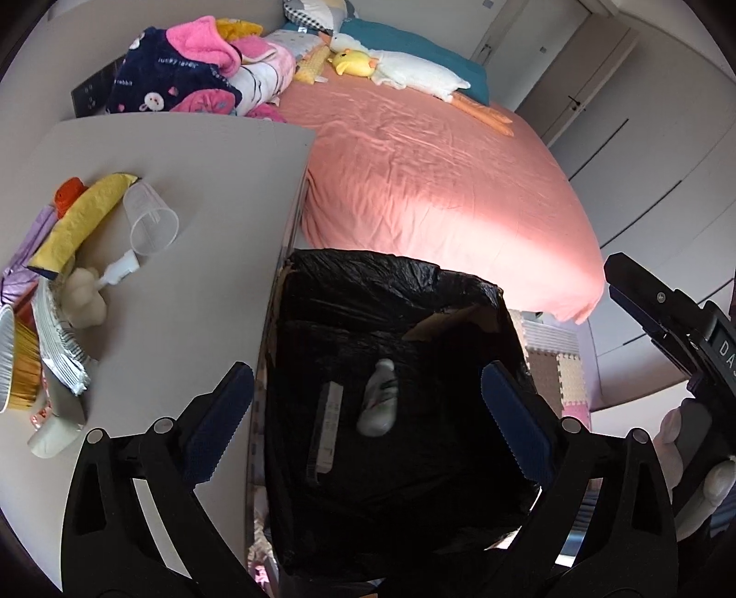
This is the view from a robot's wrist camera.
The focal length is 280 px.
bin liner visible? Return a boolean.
true
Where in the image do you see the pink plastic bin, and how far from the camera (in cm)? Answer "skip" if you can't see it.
skip
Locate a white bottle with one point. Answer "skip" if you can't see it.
378,400
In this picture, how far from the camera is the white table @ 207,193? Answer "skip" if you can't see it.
21.7 cm
